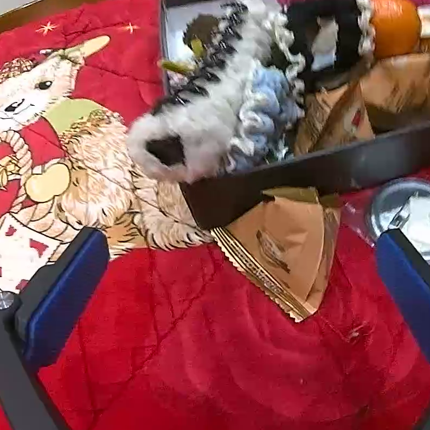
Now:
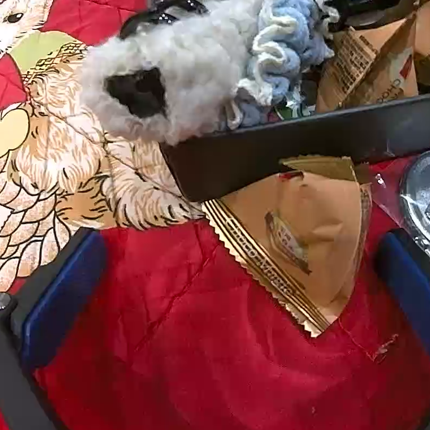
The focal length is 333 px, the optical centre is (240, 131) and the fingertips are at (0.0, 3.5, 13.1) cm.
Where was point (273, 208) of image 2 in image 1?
[260, 226]
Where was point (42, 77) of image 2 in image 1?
[77, 138]
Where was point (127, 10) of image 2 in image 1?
[143, 81]
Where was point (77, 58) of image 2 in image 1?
[106, 123]
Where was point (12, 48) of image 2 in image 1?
[46, 112]
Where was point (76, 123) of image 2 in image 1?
[110, 174]
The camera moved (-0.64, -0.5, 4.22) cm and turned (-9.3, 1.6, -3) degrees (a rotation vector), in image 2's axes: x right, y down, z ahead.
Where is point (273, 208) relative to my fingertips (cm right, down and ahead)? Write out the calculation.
Same point in image 1: (260, 226)
Lens distortion: small
Corrected for the turn = (260, 226) rotated by (9.3, -1.6, 3) degrees = (247, 170)
Shift in y = 170 − 208 = -38 px
Pixels from centre = 170 − 131 = 39 px
Depth = (focal length × move down − pixels from centre × move ahead) ÷ shift = (333 × (-0.5) − 39 × 4.22) ÷ (-38) = (-166.5 − 164.58) ÷ (-38) = -331.08 ÷ (-38) = 8.7 cm
Right of the camera = (x − centre x) × depth ÷ focal length = (273 − 240) × 8.7 ÷ 333 = 0.9 cm
Down from the camera = (y − centre y) × depth ÷ focal length = (208 − 131) × 8.7 ÷ 333 = 2.0 cm
Offset = (right, down, depth) − fingertips = (0.9, 2.0, 8.7) − (0.0, 3.5, 13.1) = (0.9, -1.5, -4.4) cm
Between the fingers? no
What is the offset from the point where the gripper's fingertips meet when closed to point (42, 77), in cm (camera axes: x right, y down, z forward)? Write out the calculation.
Same point in image 1: (77, 138)
Lens distortion: too large to triangulate
Depth by eye ≈ 15.8 cm
Right of the camera ≈ -10.9 cm
Down from the camera ≈ -2.9 cm
Offset = (right, down, depth) − fingertips = (-10.9, -2.9, 15.8) − (0.0, 3.5, 13.1) = (-10.9, -6.4, 2.7) cm
Between the fingers? no
